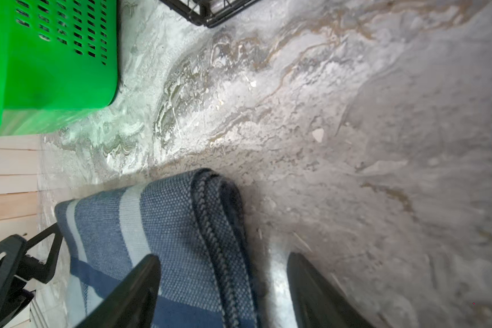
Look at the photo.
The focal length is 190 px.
1. If I want the fingers aimed exactly at the green basket at (x=50, y=46), how do I shift them without going forward? No need to be exact.
Just 15 cm to the left and 9 cm up.
2. Please estimate how far the green basket at (x=50, y=46) lies ahead of the gripper tips along its pointing axis. No need to be exact.
Roughly 12 cm.
